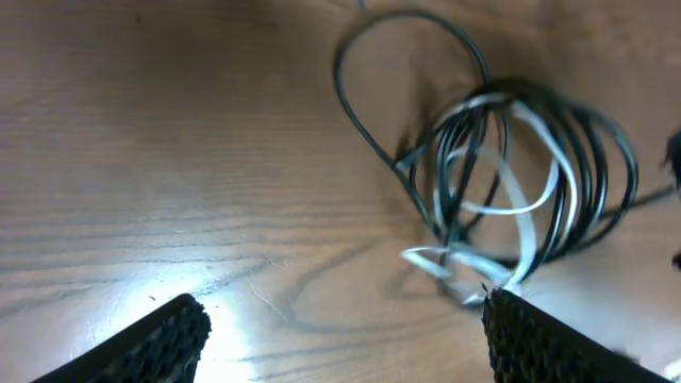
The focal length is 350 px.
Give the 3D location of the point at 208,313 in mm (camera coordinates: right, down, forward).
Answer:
(-91, 82, 232)

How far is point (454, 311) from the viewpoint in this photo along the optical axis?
32.3cm

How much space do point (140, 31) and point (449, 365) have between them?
0.362 meters

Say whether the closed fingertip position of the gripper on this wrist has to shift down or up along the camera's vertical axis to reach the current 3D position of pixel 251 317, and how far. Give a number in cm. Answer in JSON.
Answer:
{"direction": "down", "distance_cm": 5.5}

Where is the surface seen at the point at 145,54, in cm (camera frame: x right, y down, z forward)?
(-12.0, -8.3, 20.7)

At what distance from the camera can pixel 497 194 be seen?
340 mm

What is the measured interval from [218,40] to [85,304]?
7.13 inches

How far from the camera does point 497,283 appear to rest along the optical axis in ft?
1.135

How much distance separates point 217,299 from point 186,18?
18.3 cm

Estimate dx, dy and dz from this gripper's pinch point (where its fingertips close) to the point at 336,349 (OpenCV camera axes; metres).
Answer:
(-0.004, 0.091, 0.178)

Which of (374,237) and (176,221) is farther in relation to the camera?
(374,237)

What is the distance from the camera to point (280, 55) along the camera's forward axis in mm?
241

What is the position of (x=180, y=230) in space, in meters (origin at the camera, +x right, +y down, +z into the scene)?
(-0.105, 0.025, 0.221)

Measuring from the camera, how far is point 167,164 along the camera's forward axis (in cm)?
21.6

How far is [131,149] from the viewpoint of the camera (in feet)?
0.680

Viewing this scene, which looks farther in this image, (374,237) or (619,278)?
(619,278)

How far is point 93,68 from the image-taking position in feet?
0.646

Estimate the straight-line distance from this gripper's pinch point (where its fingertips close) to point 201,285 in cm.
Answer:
16.5

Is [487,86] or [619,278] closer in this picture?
[487,86]

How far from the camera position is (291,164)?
0.249 m

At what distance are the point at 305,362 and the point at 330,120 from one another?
18.5 cm

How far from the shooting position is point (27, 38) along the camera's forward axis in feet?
0.603

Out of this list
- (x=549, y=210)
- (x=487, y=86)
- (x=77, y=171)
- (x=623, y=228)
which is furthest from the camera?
(x=623, y=228)

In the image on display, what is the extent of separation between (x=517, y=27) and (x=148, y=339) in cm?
39.0

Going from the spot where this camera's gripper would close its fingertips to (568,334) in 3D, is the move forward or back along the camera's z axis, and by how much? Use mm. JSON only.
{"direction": "back", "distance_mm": 26}

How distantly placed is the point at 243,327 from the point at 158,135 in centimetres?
14.0

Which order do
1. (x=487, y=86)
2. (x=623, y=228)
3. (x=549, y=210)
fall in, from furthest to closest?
1. (x=623, y=228)
2. (x=549, y=210)
3. (x=487, y=86)
